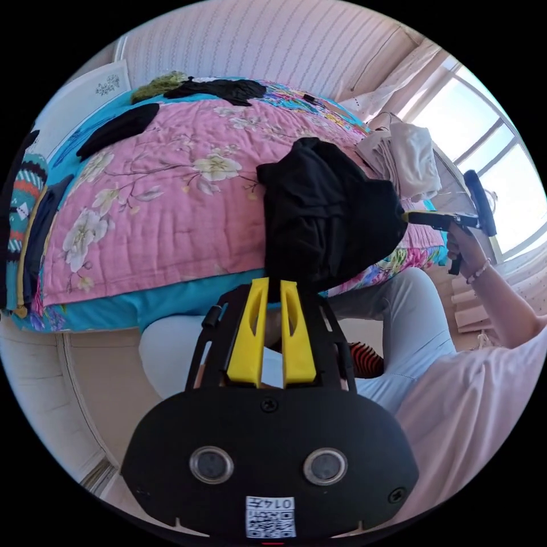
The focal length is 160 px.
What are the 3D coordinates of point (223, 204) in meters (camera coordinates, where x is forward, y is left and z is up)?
(0.277, 0.101, 0.142)

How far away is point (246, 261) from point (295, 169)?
194 mm

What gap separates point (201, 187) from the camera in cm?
27.2

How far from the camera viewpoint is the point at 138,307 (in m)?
0.220

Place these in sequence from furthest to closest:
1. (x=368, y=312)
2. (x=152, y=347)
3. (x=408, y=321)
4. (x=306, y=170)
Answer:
(x=368, y=312), (x=408, y=321), (x=306, y=170), (x=152, y=347)

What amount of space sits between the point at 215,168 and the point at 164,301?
29.2 cm

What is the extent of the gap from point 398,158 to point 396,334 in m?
0.640

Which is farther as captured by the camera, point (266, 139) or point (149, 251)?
point (266, 139)

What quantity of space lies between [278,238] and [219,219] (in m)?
0.115

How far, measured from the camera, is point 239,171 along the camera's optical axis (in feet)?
1.019

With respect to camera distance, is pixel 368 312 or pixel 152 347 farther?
pixel 368 312

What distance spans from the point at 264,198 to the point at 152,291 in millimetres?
274

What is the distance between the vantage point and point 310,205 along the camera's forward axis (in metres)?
0.247

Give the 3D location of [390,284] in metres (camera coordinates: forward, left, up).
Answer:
(0.504, -0.423, -0.020)

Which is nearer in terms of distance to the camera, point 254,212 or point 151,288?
point 151,288

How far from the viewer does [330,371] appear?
0.062 meters

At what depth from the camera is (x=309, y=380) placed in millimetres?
60

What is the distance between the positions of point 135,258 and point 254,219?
0.738 feet

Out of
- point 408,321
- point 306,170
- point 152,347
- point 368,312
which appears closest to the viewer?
point 152,347

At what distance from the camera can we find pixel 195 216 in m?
0.255

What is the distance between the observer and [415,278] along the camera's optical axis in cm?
43.4

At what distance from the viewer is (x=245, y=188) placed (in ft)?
0.989

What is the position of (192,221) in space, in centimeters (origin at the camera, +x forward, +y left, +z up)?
(25.2, 14.8, 10.2)
